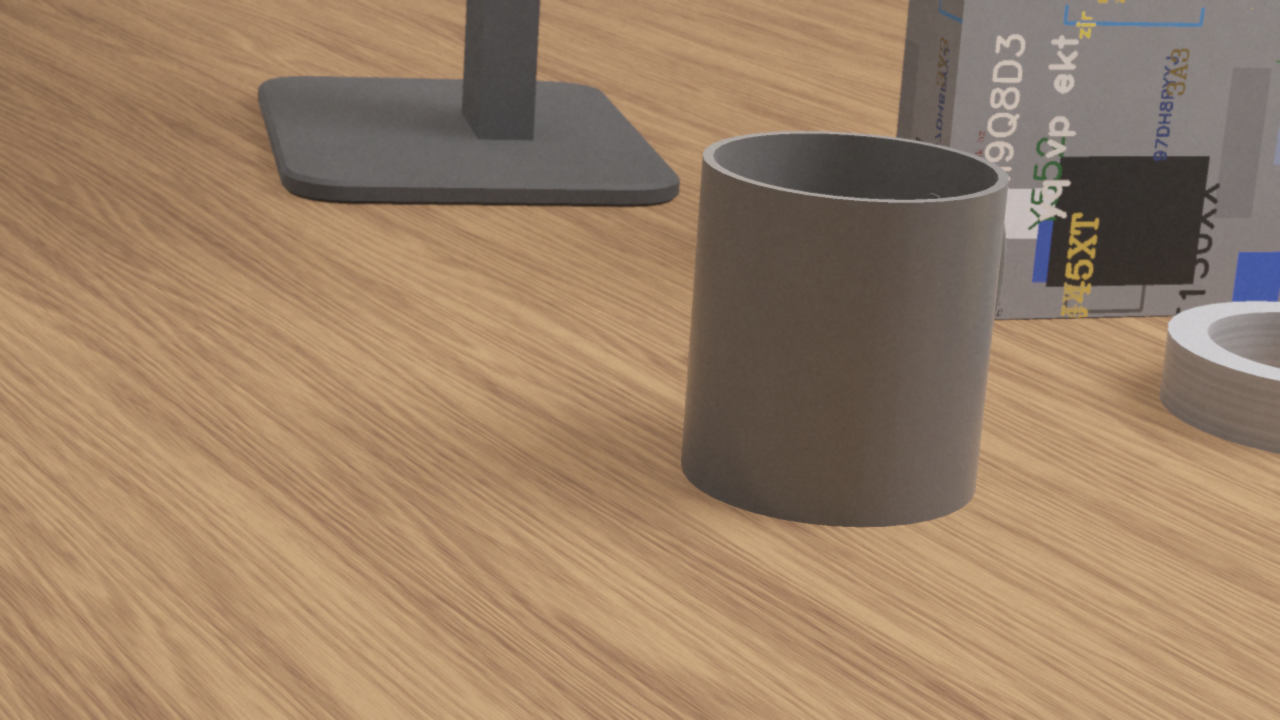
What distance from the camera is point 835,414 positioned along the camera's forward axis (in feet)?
2.343

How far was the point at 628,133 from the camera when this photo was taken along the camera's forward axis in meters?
1.162

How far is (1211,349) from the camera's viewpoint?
32.83 inches

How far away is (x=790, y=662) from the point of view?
0.631 m

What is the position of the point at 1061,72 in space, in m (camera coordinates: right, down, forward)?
(0.152, -0.104, 0.914)

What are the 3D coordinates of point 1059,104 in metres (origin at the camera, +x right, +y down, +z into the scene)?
(0.152, -0.092, 0.918)

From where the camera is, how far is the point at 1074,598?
683 mm

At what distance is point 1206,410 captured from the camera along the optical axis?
825 mm

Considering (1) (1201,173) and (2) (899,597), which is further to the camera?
(1) (1201,173)

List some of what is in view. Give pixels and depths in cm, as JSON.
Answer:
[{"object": "monitor", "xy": [463, 132], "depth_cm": 114.3}]

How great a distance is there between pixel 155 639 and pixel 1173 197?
0.469 metres

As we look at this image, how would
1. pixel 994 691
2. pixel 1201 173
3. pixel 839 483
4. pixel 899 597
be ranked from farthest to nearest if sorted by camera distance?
pixel 1201 173 → pixel 839 483 → pixel 899 597 → pixel 994 691

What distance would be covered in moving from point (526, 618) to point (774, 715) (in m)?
0.078

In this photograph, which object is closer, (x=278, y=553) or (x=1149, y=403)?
(x=278, y=553)

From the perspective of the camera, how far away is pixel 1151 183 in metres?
0.938

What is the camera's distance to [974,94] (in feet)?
2.978

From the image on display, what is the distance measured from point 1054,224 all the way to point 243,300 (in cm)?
29.6

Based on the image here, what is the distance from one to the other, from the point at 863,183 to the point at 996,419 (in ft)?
0.324
